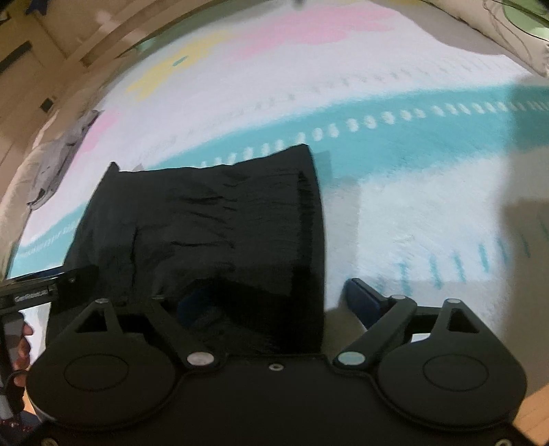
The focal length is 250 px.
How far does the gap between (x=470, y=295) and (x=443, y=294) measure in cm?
1.9

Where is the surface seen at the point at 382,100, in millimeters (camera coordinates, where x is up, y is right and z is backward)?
(125, 104, -215)

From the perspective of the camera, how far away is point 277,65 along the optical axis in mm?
319

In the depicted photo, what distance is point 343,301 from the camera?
0.464ft

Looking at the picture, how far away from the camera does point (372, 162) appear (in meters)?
0.186

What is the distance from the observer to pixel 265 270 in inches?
5.90

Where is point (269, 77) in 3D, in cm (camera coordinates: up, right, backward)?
(20.2, -1.0, -30.4)

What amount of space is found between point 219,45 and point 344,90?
0.421 metres

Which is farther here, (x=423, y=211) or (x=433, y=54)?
(x=433, y=54)

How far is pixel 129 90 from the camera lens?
0.579 meters

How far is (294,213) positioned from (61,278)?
23.1cm

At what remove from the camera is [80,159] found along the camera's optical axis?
47.2 cm

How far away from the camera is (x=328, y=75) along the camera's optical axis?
26.4cm

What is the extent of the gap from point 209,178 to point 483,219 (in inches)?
8.78

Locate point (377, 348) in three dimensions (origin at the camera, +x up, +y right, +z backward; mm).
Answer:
(-33, 28, -61)

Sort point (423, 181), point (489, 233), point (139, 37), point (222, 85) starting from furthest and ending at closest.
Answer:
point (139, 37) > point (222, 85) > point (423, 181) > point (489, 233)

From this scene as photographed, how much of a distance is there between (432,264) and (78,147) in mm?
808

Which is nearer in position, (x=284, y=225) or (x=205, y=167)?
(x=284, y=225)

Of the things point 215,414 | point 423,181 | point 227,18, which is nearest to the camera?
point 215,414

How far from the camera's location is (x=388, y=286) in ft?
0.463

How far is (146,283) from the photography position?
187 millimetres

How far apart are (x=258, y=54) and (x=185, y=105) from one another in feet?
0.505

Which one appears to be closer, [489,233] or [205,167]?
[489,233]
